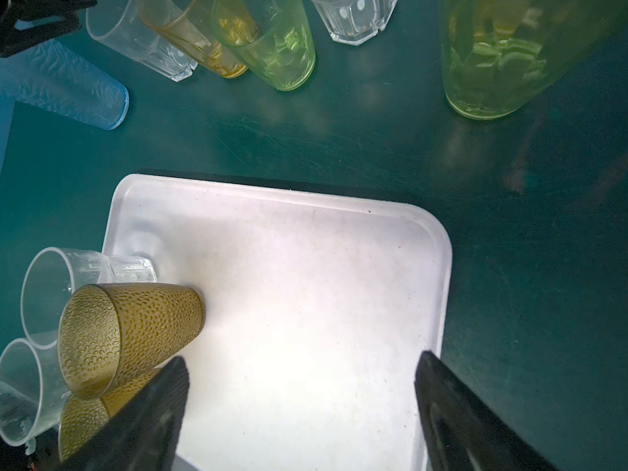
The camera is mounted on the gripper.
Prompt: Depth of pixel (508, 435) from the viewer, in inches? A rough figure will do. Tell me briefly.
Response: The camera sees pixel (508, 435) at a depth of 3 in.

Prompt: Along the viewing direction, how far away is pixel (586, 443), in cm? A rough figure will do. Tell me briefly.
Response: From where the picture was taken, pixel (586, 443) is about 18 cm away.

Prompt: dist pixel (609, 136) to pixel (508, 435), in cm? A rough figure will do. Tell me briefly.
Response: The direct distance between pixel (609, 136) and pixel (508, 435) works out to 21 cm.

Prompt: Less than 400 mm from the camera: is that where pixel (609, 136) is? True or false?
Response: true

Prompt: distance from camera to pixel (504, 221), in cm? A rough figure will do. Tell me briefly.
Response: Measured from the camera, pixel (504, 221) is 20 cm away.

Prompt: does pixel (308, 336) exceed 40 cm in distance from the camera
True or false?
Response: false

